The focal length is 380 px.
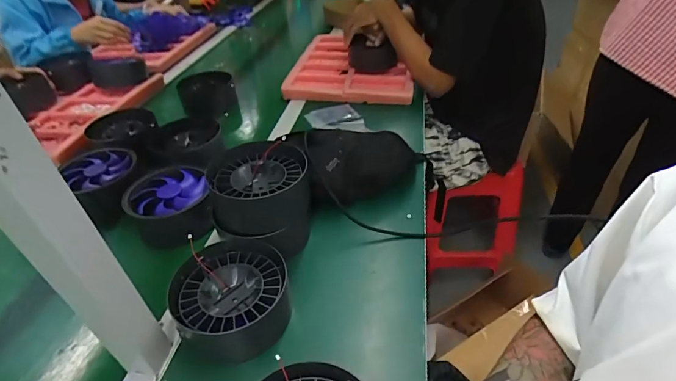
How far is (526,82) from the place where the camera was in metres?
1.158

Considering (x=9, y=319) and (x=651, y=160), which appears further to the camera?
(x=651, y=160)

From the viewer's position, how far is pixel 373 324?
1.554 feet

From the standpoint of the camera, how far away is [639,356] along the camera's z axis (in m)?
0.217

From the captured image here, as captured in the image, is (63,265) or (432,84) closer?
(63,265)

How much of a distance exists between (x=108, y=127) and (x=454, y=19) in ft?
2.800

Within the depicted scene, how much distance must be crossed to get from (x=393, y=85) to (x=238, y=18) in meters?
1.088

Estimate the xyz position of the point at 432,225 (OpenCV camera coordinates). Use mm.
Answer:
(246, 91, 978)

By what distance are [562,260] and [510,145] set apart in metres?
0.605

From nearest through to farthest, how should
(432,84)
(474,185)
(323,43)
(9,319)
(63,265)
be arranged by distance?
(63,265) < (9,319) < (432,84) < (474,185) < (323,43)

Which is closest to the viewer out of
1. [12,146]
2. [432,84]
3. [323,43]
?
[12,146]

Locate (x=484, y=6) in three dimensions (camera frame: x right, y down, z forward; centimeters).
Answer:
(34.6, -43.4, 88.8)

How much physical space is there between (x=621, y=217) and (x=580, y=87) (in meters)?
2.323

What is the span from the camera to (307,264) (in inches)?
21.86

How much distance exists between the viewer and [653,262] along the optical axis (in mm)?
257

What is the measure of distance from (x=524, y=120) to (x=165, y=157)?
1.059m

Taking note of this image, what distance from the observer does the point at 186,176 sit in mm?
656

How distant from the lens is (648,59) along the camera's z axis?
0.919 m

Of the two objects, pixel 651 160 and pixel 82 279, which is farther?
pixel 651 160

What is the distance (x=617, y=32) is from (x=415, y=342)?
1.051 m

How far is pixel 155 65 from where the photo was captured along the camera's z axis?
1.243 m

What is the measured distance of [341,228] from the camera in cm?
60.3

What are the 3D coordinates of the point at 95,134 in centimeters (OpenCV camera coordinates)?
(-54.8, -12.6, 85.1)
